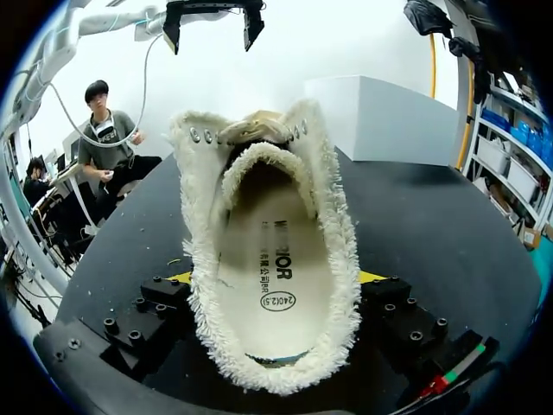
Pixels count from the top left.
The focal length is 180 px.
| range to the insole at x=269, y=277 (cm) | 9.1 |
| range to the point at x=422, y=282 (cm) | 9.7 |
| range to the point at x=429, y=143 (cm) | 25.1 |
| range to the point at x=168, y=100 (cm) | 117.1 |
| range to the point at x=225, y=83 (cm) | 115.8 |
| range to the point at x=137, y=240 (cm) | 14.2 |
